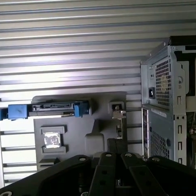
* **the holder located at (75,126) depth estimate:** 37.5 cm
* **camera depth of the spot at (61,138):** 37.7 cm
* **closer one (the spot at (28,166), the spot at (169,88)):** The spot at (169,88)
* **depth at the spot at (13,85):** 38.4 cm
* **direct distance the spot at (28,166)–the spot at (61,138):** 11.0 cm
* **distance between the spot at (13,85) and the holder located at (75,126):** 17.6 cm
